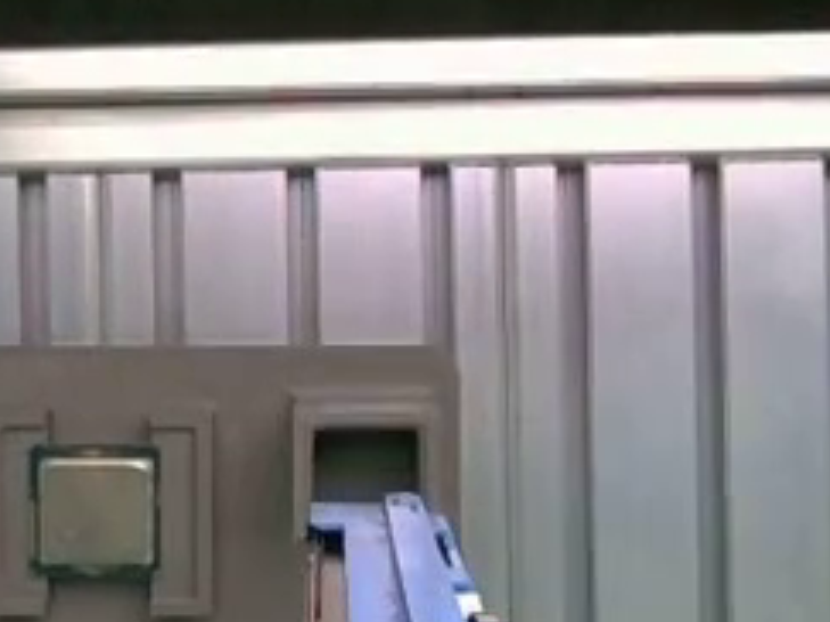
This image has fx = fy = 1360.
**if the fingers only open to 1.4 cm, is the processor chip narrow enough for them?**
No.

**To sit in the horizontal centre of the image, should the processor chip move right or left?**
Right.

